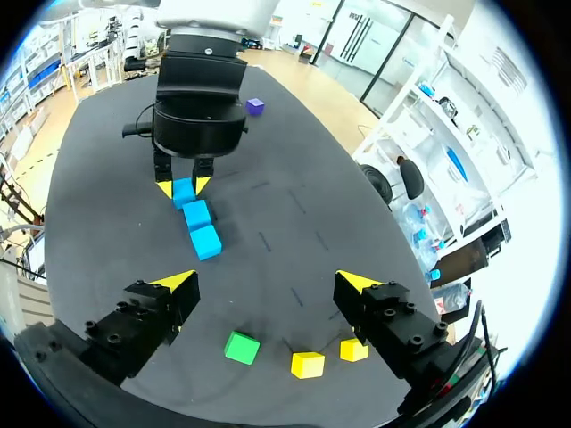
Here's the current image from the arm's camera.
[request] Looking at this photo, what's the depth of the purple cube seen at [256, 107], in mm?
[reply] 375 millimeters.
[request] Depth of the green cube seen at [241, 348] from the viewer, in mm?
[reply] 157 millimeters.
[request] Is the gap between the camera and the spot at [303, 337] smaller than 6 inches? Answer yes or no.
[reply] No.
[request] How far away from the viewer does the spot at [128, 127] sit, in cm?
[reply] 12.6 centimeters.
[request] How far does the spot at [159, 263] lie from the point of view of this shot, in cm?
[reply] 20.2 centimeters.
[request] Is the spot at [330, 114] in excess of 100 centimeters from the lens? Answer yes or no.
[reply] Yes.
